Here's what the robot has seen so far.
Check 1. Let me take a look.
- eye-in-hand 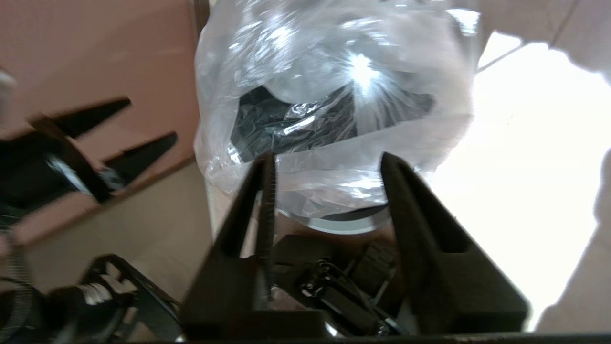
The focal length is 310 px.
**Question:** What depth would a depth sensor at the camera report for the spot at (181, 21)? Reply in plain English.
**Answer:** The estimated depth of the spot at (181, 21) from the camera is 24.1 inches.

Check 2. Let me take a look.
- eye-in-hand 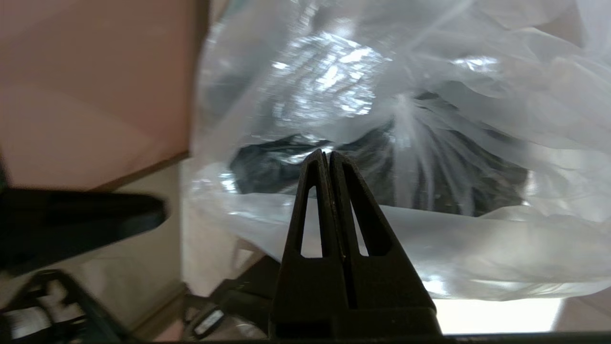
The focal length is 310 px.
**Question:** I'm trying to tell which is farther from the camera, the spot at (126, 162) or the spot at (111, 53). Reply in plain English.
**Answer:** Comparing how far the spot at (126, 162) and the spot at (111, 53) are from the camera, the farther is the spot at (126, 162).

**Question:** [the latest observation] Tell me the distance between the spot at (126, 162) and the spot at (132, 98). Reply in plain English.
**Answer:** The estimated distance from the spot at (132, 98) to the spot at (126, 162) is 5.4 inches.

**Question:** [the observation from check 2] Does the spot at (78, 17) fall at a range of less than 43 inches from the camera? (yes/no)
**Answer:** Yes.

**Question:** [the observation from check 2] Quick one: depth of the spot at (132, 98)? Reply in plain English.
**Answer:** The spot at (132, 98) is at a depth of 22.7 inches.

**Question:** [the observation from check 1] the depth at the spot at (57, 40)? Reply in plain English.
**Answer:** Measured from the camera, the spot at (57, 40) is 18.8 inches away.

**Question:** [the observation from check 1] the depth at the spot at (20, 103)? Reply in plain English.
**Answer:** The range from the camera to the spot at (20, 103) is 18.8 inches.

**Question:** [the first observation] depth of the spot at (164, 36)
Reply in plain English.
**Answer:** Relative to the camera, the spot at (164, 36) sits at a depth of 23.7 inches.

